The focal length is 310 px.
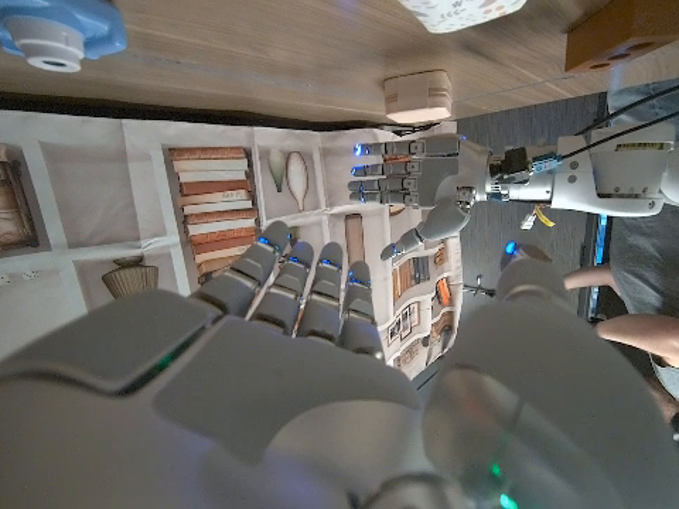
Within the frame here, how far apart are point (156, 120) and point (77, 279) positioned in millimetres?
263

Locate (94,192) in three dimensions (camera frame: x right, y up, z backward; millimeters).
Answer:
(-373, 87, -538)

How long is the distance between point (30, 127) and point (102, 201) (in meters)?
0.112

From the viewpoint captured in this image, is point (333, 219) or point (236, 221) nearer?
point (236, 221)

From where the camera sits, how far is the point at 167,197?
0.595 m

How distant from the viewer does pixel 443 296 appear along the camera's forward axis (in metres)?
1.214

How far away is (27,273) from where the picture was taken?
512 mm

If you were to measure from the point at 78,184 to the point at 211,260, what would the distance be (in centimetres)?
21.8

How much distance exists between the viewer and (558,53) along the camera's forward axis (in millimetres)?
388

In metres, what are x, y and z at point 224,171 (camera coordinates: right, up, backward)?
(-0.217, 0.147, -0.642)

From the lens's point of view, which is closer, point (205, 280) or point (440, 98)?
point (440, 98)

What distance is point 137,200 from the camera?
564 mm

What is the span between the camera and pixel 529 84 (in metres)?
0.526

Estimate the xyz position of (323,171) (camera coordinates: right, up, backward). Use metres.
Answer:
(-0.036, 0.193, -0.808)

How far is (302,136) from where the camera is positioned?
750mm

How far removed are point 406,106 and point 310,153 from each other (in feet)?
1.131

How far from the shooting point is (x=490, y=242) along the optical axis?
2091 mm

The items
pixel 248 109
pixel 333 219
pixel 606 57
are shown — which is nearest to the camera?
pixel 606 57

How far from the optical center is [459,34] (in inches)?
12.99

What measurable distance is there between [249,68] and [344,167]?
1.451ft

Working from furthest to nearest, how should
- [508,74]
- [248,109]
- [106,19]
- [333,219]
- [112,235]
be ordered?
1. [333,219]
2. [248,109]
3. [112,235]
4. [508,74]
5. [106,19]

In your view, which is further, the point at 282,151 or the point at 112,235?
the point at 282,151

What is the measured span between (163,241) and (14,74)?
256 mm
